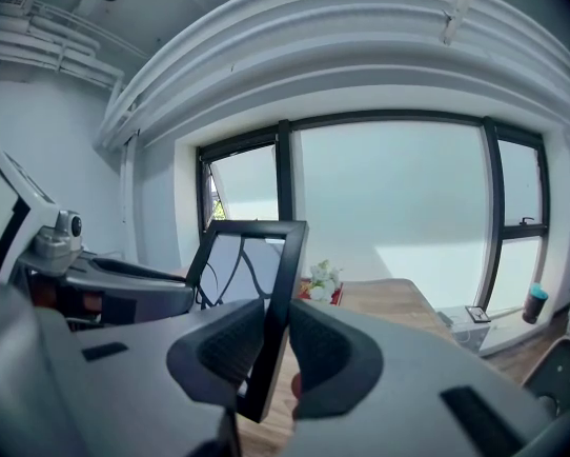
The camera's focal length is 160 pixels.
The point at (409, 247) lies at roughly 38.9 inches from the camera.
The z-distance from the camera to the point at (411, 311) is 17.9 inches.
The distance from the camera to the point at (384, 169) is 38.2 inches.
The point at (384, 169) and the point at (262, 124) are 37.7 inches apart.
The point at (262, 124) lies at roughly 42.4 inches from the camera.
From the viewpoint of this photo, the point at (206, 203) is 56.7 inches away.
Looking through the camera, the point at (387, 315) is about 18.3 inches away.
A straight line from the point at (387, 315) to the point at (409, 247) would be 30.2 inches long.
